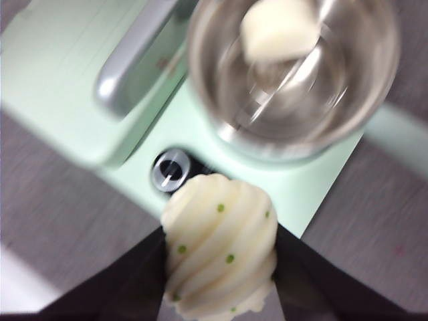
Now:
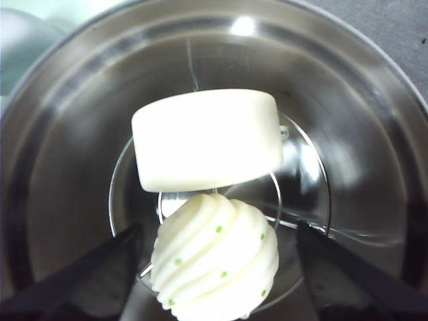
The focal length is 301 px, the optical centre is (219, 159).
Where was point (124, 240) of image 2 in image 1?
on the gripper
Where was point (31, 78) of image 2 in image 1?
out of view
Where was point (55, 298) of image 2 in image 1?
on the gripper
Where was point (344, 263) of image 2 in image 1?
on the gripper
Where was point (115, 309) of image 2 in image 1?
on the gripper
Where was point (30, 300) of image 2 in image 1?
on the gripper
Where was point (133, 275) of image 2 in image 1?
on the gripper
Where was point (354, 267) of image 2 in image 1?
on the gripper
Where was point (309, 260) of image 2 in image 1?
on the gripper
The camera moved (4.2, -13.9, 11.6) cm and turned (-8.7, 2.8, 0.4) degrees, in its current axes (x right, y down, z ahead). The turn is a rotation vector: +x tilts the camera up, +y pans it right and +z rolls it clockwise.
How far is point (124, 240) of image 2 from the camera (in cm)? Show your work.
Same point in image 1: it moves with the camera, so can't triangulate
Estimated depth ≈ 10.3 cm
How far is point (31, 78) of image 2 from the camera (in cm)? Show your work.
Same point in image 1: out of view, so can't triangulate
Estimated depth ≈ 9.2 cm
